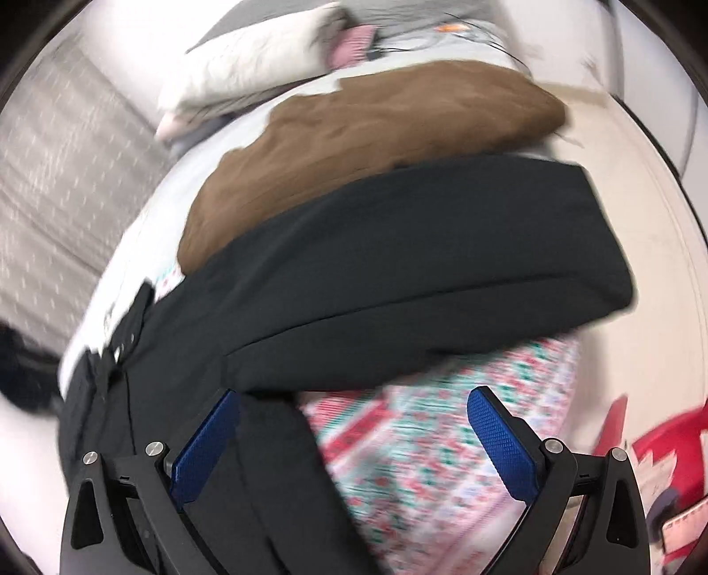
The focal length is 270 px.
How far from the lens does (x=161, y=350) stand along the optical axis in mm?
259

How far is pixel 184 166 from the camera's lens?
849 millimetres

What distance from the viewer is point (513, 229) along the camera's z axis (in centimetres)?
14.5

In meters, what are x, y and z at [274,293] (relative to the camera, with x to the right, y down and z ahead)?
(-0.059, -0.011, 0.195)

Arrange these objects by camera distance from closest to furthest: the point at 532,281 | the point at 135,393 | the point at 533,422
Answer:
the point at 533,422 → the point at 532,281 → the point at 135,393

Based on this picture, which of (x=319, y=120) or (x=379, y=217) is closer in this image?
(x=379, y=217)

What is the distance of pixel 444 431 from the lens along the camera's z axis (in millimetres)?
130

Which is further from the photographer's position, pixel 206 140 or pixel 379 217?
pixel 206 140

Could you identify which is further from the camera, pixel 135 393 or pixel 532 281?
pixel 135 393

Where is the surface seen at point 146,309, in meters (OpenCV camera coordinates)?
(-0.311, 0.001, 0.323)

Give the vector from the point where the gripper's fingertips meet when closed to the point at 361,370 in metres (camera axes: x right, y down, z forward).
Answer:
(0.003, -0.003, 0.020)

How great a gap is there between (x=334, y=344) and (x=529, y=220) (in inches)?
5.81

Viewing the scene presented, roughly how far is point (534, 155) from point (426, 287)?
0.566 feet

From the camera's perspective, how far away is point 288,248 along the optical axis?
0.690 ft

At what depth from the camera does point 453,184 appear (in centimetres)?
17.5

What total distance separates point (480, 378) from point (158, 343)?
334mm

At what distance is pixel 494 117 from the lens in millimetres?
175

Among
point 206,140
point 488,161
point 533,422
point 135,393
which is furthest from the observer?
point 206,140

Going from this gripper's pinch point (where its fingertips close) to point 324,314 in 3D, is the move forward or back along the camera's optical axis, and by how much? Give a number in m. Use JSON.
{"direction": "forward", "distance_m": 0.036}

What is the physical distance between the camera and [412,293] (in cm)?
15.0

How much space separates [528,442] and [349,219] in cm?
17.8

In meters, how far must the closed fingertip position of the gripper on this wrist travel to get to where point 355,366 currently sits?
0.022

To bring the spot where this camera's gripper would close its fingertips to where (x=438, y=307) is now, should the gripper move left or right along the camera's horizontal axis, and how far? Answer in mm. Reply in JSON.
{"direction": "right", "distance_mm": 44}

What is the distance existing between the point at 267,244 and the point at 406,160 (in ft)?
0.478

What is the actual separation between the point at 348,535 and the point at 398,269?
161 millimetres

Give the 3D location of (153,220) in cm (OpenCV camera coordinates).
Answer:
(-62.5, -27.8, 65.0)

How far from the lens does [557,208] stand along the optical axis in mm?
141
